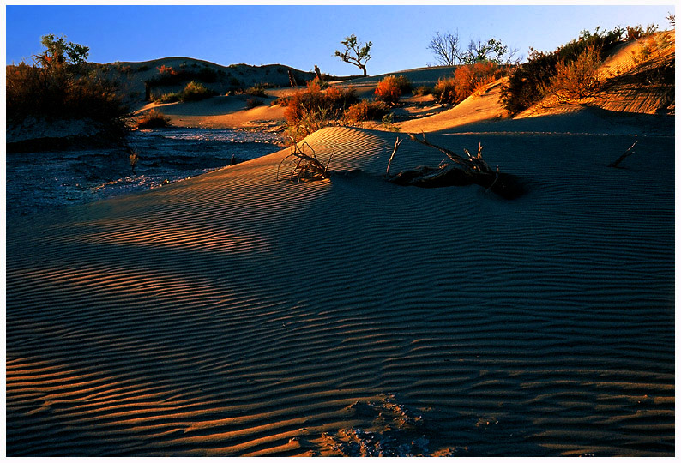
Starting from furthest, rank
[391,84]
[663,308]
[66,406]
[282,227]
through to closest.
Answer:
[391,84], [282,227], [663,308], [66,406]

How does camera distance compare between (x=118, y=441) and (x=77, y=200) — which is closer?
(x=118, y=441)

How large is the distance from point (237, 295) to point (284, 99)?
76.2ft

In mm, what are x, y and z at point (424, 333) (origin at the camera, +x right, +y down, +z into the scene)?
(640, 778, 3693)

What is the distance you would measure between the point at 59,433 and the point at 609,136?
9.85 metres

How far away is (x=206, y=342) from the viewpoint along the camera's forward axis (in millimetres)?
3824

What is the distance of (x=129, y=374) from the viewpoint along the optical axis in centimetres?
349

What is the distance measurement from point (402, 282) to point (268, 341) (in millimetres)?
1390

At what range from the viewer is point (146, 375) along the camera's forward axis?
3.47 metres

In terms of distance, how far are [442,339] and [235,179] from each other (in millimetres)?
5612

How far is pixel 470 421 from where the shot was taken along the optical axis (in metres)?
2.84

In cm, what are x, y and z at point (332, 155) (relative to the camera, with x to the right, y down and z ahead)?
(-14, -135, 858)

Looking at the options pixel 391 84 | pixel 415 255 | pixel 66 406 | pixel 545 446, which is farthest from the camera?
pixel 391 84

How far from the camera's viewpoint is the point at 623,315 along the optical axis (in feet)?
12.4

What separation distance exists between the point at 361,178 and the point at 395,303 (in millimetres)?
3492

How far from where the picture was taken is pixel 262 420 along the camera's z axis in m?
2.95

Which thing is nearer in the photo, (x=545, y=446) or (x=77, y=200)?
(x=545, y=446)

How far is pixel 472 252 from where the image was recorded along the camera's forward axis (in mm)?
4898

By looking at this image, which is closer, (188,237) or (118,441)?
(118,441)

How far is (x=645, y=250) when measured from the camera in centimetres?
488

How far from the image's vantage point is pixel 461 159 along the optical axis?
683 centimetres

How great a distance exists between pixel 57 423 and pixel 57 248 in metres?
3.61

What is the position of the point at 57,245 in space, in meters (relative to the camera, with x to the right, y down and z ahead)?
(-3.61, 0.18, 6.15)
